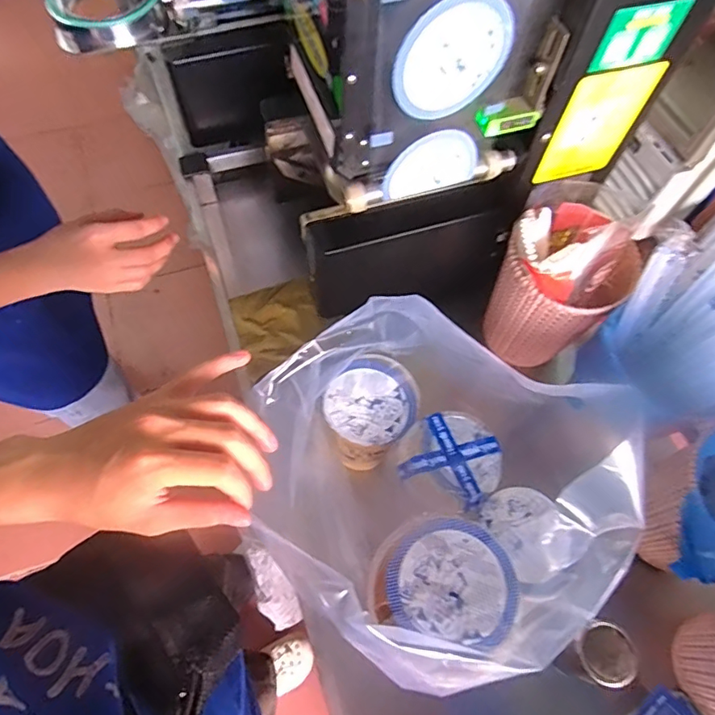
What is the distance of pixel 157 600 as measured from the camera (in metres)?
0.38

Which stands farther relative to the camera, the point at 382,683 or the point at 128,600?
the point at 382,683

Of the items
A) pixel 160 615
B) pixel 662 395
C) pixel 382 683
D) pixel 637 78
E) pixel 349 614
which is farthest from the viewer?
pixel 382 683

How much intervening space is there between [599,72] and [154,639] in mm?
580

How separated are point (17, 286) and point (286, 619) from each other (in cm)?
69.3

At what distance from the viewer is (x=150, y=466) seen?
0.28 meters

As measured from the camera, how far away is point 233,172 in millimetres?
799

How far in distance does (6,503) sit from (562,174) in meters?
0.57

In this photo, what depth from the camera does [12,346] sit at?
30.05 inches

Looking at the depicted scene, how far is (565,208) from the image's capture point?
1.829 ft

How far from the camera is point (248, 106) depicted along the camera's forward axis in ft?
2.61

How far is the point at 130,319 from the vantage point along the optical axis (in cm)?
163.1

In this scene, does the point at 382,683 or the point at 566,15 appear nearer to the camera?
the point at 566,15

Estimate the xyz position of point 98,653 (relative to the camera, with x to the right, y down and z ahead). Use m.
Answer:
(-0.170, 0.194, 0.323)

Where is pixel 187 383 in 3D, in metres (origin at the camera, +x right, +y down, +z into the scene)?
(-0.114, 0.018, 0.339)

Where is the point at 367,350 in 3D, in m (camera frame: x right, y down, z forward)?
(0.010, -0.006, 0.500)

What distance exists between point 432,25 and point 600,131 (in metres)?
0.23

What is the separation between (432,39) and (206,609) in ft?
1.53

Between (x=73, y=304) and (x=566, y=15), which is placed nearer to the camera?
(x=566, y=15)

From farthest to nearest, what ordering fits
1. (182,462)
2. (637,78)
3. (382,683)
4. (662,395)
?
1. (382,683)
2. (662,395)
3. (637,78)
4. (182,462)

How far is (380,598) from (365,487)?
0.24 meters

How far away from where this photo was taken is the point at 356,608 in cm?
33.5

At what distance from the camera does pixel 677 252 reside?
0.47 meters
